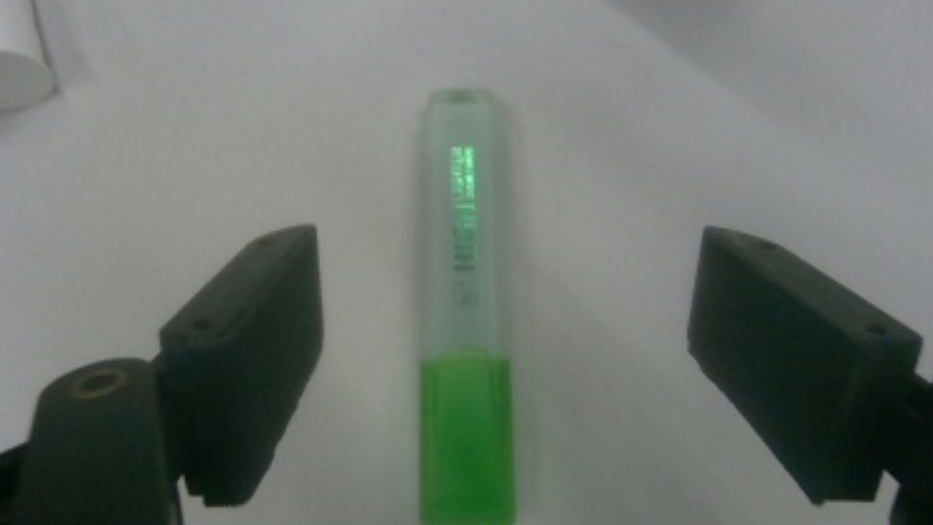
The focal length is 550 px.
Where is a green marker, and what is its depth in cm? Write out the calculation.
Location: (465, 399)
Edge pixels: (429, 306), (500, 306)
Span in the image = 500 - 429 = 71 px
Actual span: about 1.9 cm
Distance from the camera = focal length * actual span / span in the image = 550 * 1.9 / 71 = 14.7 cm
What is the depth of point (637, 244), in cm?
16.5
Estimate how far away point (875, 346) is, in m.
0.065
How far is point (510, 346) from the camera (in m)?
0.157
